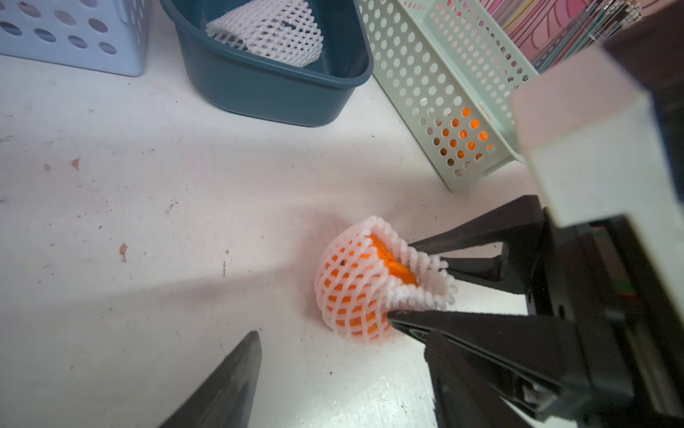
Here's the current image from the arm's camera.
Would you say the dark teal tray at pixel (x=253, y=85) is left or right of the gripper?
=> Left
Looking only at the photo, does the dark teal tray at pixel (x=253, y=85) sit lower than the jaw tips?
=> No
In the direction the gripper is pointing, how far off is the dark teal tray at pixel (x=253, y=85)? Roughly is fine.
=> About 14 cm
